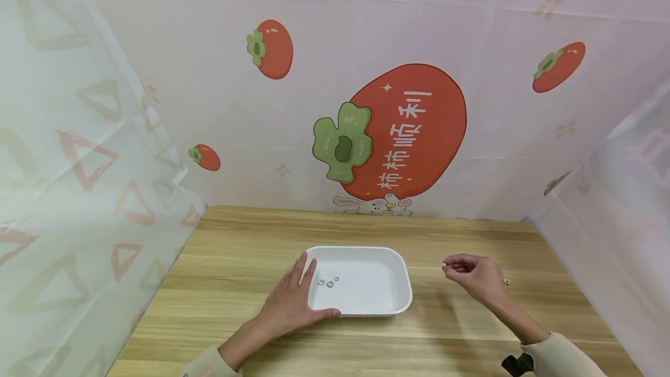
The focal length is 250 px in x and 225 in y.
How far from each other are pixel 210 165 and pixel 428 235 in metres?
0.617

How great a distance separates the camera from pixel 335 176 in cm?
62.3

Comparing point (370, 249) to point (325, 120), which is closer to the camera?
point (325, 120)

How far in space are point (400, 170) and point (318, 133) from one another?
23.0cm

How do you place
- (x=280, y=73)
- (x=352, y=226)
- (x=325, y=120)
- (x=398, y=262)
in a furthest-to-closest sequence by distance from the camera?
(x=352, y=226) → (x=398, y=262) → (x=325, y=120) → (x=280, y=73)

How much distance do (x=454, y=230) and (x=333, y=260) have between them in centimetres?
38.1

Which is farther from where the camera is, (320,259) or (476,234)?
(476,234)

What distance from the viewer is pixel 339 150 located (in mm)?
557

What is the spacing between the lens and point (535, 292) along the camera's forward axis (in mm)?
595

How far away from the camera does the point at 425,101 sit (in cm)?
48.2

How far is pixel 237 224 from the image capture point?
0.702 meters

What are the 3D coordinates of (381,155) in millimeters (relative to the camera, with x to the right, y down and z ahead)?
(94, -85, 576)

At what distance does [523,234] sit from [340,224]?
0.544m

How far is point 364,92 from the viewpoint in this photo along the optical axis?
1.502ft

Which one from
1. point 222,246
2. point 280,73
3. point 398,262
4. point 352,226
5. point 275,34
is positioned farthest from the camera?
point 352,226

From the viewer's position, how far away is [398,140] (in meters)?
0.549

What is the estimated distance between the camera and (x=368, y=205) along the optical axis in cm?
71.5

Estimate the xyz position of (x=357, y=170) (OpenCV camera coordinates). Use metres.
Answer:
(0.040, -0.048, 0.604)

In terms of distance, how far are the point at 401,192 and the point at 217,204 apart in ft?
1.815

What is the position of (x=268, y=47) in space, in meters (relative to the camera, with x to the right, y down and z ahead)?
(-0.116, -0.249, 0.391)

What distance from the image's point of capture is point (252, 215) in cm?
73.4

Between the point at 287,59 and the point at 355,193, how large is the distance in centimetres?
38.7

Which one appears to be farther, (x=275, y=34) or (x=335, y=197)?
(x=335, y=197)
